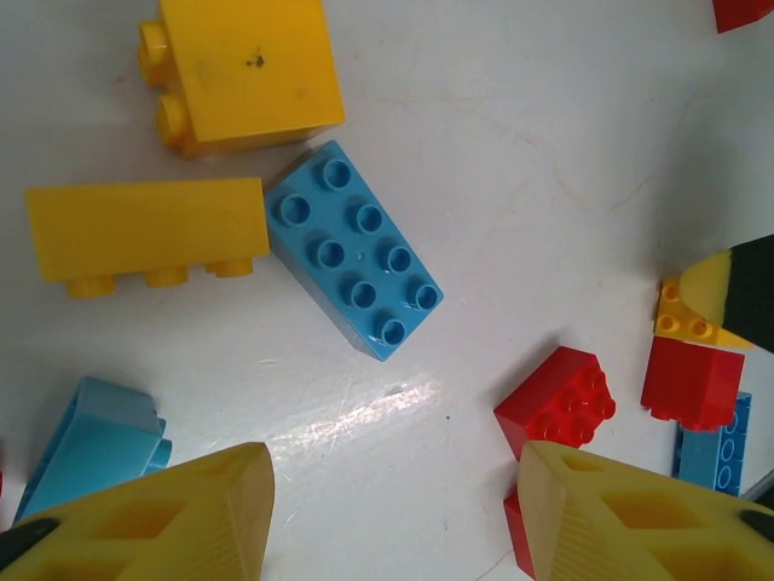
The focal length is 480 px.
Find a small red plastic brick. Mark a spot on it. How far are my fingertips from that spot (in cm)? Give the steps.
Where the fingertips would meet: pixel (395, 466), depth ≈ 9.4 cm
Small red plastic brick: pixel (562, 402), depth ≈ 19.8 cm
Ahead = object depth - fingertip depth = 19.8 - 9.4 = 10.4 cm
Right of the fingertips ≈ 7.2 cm
Down from the fingertips ≈ 1.2 cm
Distance = √(ahead² + right² + down²) = √(10.4² + 7.2² + 1.2²) = 12.7 cm
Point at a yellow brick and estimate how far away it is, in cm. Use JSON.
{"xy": [243, 67], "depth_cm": 11.1}
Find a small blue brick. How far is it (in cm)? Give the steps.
Location: (334, 236)
Opposite edges: (288, 175), (410, 333)
Size in pixels = √((410 - 288)² + (333 - 175)²) = 200 px
True size ≈ 6.2 cm
Depth = focal length · true size / size in pixels = 480 · 6.2 / 200 = 14.9 cm
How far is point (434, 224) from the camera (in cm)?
18.0
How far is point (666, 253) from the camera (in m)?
0.256
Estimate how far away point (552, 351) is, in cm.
21.9
